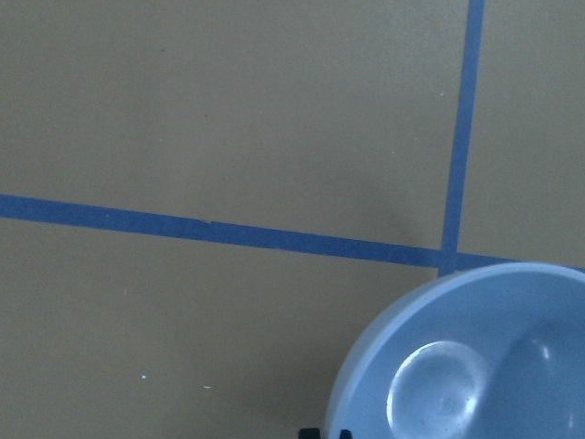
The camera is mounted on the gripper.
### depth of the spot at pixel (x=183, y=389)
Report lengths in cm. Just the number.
20.2

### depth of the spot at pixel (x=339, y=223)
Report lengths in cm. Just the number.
22.2

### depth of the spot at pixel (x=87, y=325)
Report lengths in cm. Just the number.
19.3

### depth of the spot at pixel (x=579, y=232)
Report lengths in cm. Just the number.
26.0

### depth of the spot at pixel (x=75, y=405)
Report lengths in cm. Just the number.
19.1

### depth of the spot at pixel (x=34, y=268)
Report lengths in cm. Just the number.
18.8

